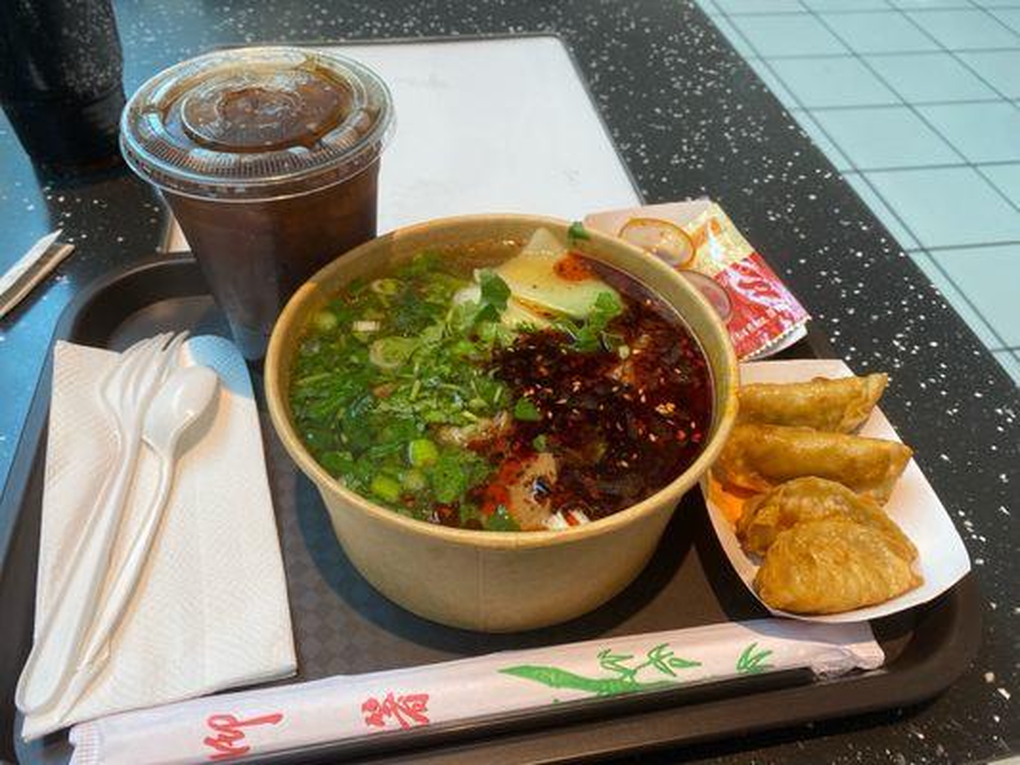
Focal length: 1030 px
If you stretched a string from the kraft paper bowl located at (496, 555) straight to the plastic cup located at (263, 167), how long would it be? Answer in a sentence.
Measured point to point, the kraft paper bowl located at (496, 555) and the plastic cup located at (263, 167) are 0.151 m apart.

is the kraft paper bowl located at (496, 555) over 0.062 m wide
yes

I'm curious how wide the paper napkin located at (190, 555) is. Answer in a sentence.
The span of the paper napkin located at (190, 555) from edge to edge is 0.080 m.

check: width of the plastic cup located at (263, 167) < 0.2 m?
yes

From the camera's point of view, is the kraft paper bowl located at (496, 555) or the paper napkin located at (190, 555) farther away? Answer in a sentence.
Of the paper napkin located at (190, 555) and the kraft paper bowl located at (496, 555), the more remote from the camera is the paper napkin.

